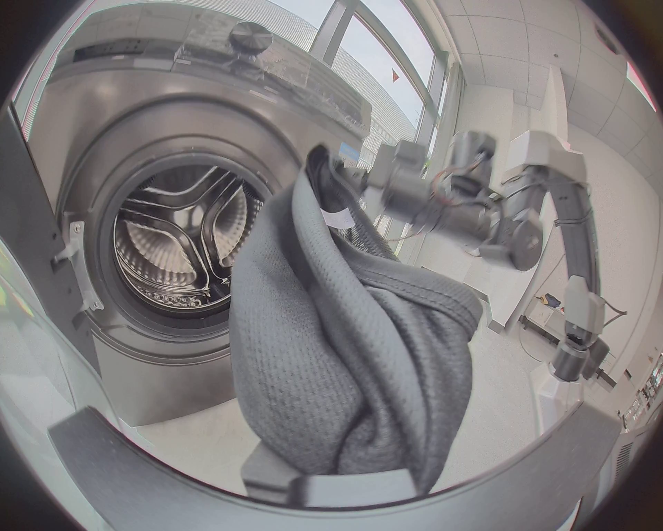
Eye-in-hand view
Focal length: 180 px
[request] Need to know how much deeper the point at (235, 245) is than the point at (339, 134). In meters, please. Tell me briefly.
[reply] The point at (235, 245) is farther by 0.268 m.
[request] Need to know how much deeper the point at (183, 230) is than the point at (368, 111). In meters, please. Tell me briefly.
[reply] The point at (183, 230) is farther by 0.087 m.
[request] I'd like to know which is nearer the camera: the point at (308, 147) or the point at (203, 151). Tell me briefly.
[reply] The nearer one is the point at (203, 151).
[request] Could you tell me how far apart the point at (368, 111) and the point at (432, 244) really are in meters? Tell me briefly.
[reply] Approximately 2.125 m.
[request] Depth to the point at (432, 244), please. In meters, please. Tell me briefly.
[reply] Approximately 2.079 m.
